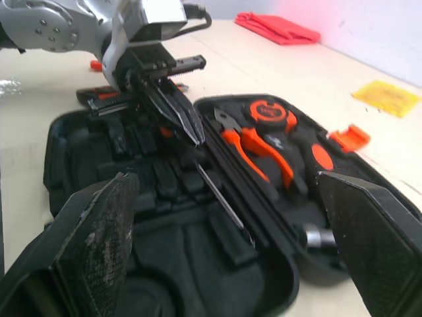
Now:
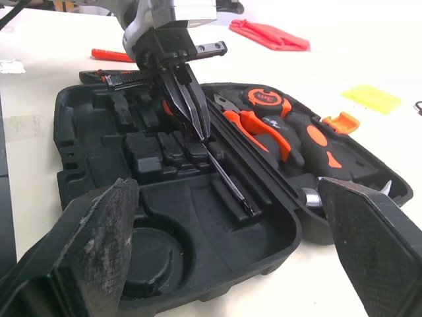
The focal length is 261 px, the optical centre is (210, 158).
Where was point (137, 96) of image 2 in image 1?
[134, 118]
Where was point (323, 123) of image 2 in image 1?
[330, 139]
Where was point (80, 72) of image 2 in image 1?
[77, 92]
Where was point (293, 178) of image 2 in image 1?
[295, 211]
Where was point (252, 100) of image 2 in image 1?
[254, 115]
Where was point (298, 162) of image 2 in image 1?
[301, 190]
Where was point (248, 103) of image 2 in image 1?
[250, 119]
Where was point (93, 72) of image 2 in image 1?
[90, 90]
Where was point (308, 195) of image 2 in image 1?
[309, 233]
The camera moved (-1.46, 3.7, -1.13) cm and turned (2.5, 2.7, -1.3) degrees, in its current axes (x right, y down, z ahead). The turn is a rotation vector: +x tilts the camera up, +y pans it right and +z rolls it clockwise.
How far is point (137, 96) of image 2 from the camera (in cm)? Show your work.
Match in image 1: (134, 118)
Lens distortion: small
With the camera's turn undone = (134, 118) rotated by (-2.5, -2.7, 1.3) degrees = (122, 127)
Disparity in y = 127 - 96 = 31 px
Pixels from centre = 127 - 158 = -31 px
Depth = (focal length * move down - pixels from centre * move ahead) / disparity = (261 * 3.7 - (-31) * (-1.13)) / 31 = (965.7 - 35.03) / 31 = 930.67 / 31 = 30.0 cm
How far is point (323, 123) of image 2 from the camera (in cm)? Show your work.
Match in image 1: (330, 139)
Lens distortion: small
With the camera's turn undone = (330, 139) rotated by (-2.5, -2.7, 1.3) degrees = (315, 153)
Disparity in y = 153 - 123 = 30 px
Pixels from centre = 153 - 158 = -5 px
Depth = (focal length * move down - pixels from centre * move ahead) / disparity = (261 * 3.7 - (-5) * (-1.13)) / 30 = (965.7 - 5.65) / 30 = 960.05 / 30 = 32.0 cm
